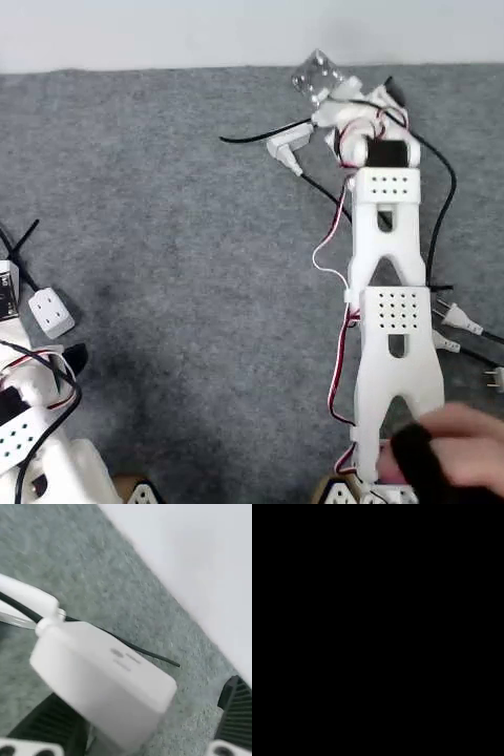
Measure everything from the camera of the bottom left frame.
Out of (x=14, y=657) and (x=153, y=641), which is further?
(x=153, y=641)

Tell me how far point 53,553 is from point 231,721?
0.532ft

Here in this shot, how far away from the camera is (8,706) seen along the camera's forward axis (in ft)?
0.493

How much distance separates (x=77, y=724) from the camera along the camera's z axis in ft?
0.289

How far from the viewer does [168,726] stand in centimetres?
22.1

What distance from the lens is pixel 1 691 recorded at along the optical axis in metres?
0.149

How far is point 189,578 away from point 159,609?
0.051 m

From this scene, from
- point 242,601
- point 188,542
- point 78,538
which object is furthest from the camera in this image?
point 242,601

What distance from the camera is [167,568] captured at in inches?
9.83

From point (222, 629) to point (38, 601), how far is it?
0.221 metres

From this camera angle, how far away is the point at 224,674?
0.920ft

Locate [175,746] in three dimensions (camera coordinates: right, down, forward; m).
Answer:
(0.046, 0.110, 0.222)

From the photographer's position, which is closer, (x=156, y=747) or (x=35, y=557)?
(x=35, y=557)

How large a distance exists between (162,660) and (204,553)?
0.108 metres

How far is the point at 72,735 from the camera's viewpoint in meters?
0.083

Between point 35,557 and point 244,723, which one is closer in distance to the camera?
point 244,723

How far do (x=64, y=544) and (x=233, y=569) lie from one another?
0.154 meters

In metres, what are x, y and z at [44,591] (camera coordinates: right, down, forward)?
(-0.059, -0.028, 0.173)

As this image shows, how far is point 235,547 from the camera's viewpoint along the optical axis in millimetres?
205

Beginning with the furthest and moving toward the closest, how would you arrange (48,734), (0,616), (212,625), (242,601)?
1. (212,625)
2. (242,601)
3. (0,616)
4. (48,734)

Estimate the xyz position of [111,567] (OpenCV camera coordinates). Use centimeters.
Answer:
(-1.3, -5.5, 21.0)

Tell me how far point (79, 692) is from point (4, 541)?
131mm

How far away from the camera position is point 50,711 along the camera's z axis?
89 millimetres
